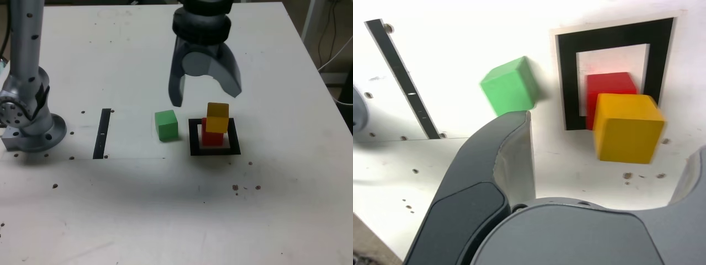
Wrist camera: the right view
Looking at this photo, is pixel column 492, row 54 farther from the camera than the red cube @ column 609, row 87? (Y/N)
Y.
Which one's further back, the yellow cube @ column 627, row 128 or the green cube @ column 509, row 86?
The green cube.
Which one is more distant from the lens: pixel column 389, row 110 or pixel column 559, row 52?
Pixel column 389, row 110.
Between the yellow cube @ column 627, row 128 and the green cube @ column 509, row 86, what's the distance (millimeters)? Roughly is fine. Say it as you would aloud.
One hundred two millimetres.
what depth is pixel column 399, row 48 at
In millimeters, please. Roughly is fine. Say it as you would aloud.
Two hundred twenty-nine millimetres.
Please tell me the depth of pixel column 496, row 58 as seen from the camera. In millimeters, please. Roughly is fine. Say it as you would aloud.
Two hundred nineteen millimetres.
